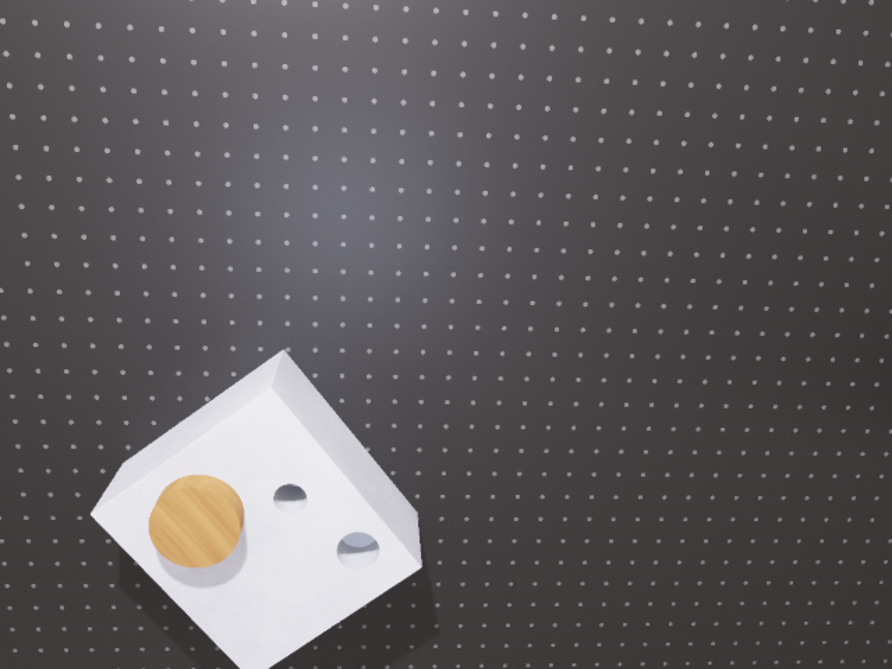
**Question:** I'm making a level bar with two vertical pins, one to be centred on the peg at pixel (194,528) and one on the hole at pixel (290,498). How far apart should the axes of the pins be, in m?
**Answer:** 0.041

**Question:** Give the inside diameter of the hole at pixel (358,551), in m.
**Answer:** 0.020

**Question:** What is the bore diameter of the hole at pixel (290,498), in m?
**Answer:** 0.015

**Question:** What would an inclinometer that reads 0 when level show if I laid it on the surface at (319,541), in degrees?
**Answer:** 0

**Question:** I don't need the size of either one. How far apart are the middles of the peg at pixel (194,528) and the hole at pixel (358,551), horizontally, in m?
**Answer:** 0.075

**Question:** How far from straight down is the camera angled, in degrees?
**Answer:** 18

